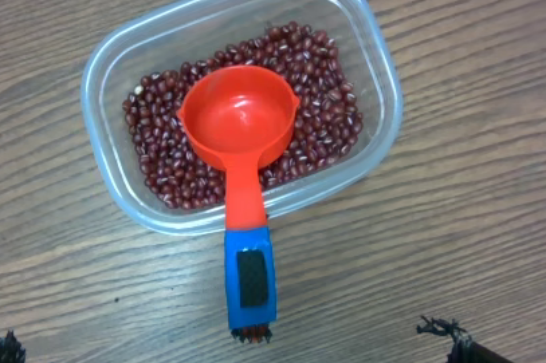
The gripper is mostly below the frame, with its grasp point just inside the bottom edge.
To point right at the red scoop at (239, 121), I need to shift 0.0 cm right and 0.6 cm up.
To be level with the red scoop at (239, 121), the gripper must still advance 18.7 cm.
